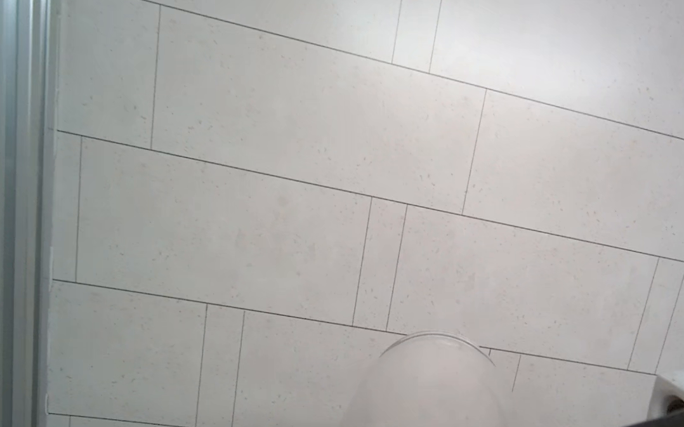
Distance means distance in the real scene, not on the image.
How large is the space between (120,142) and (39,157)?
2.63 inches

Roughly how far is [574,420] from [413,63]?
0.42 m

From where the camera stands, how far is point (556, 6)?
1.437 feet

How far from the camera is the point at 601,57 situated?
1.428 ft

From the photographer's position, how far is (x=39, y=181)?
464 mm

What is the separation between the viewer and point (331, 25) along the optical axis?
17.96 inches

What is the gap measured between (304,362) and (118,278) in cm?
20.0

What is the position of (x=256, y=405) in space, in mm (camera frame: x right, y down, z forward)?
(-91, 198, 464)

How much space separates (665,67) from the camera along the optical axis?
16.95 inches

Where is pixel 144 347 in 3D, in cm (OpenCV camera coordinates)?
(-19.9, 13.4, 47.2)

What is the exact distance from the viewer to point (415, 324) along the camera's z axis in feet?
1.48

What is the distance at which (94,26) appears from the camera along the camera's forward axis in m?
0.47

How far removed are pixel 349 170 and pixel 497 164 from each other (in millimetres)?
155

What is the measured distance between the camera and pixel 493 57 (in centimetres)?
44.3

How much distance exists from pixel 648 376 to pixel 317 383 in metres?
0.39

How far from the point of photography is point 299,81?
0.46 metres

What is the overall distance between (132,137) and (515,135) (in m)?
0.38

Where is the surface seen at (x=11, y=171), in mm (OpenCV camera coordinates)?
(-284, -28, 448)
